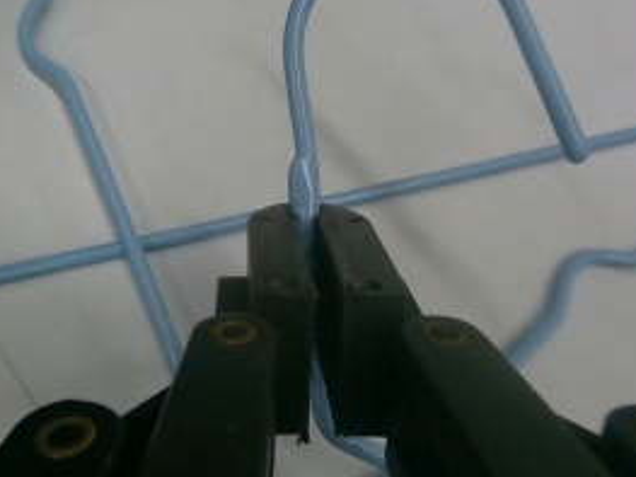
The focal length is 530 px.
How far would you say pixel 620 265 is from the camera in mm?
171

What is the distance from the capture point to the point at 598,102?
0.185m

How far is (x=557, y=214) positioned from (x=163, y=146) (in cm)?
12.2

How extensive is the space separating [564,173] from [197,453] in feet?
0.525

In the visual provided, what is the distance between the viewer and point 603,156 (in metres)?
0.180

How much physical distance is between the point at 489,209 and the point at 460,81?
0.145 ft

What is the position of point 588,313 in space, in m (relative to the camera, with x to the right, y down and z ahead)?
(0.079, 0.022, 0.165)

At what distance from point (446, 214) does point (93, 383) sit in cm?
11.2

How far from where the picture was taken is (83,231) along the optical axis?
0.464ft

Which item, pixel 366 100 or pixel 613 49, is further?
pixel 613 49

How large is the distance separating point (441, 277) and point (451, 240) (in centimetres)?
1.2

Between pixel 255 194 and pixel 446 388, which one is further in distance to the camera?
pixel 255 194

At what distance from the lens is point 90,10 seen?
15.8 cm

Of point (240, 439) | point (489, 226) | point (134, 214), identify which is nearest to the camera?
point (240, 439)

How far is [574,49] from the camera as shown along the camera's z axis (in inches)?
7.44

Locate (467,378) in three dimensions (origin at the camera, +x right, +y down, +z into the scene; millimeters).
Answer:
(17, 16, 63)

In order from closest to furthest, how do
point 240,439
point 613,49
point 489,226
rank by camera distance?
point 240,439 < point 489,226 < point 613,49

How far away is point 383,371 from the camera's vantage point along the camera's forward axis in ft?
0.251

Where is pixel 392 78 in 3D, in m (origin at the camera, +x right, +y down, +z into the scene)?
(0.024, -0.052, 0.173)

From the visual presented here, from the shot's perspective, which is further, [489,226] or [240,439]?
[489,226]

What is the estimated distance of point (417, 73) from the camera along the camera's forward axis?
175 millimetres

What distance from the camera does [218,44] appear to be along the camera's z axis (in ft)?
0.537
